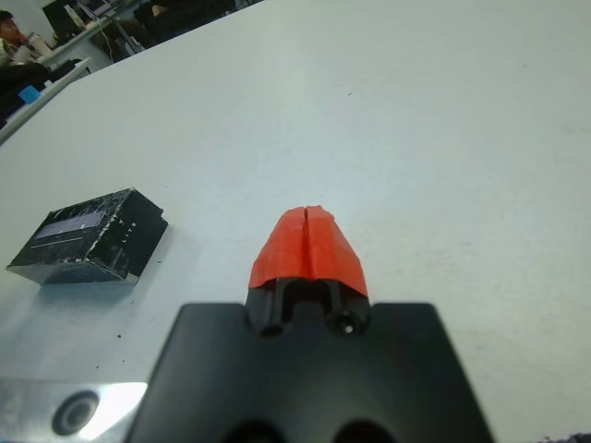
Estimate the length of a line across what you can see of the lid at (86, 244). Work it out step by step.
Real size: about 5.6 cm
Edges: (86, 201), (87, 281)
Apparent size = sqrt((87 - 86)^2 + (281 - 201)^2) = 80 px
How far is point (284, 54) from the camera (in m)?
0.334
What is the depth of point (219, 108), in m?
0.303
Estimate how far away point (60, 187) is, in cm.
32.5
